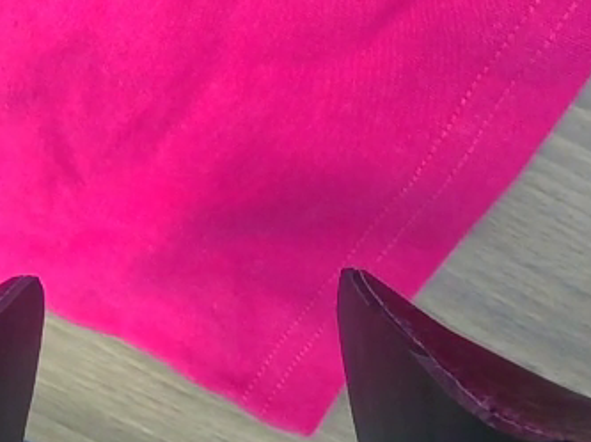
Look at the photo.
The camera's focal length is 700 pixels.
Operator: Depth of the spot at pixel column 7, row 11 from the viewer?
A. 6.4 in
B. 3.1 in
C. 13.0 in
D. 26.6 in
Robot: A. 6.4 in
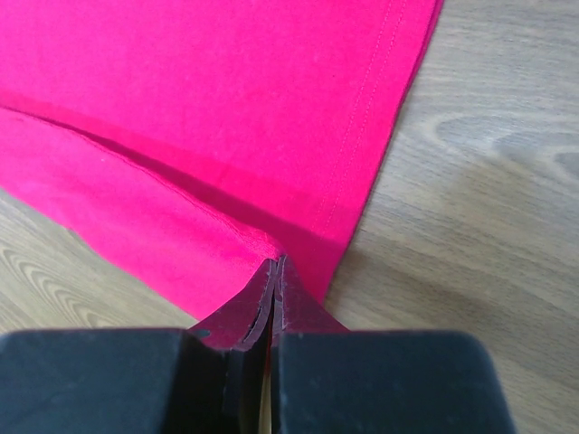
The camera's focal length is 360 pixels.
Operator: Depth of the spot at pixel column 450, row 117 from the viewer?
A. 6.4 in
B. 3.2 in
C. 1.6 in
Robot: A. 6.4 in
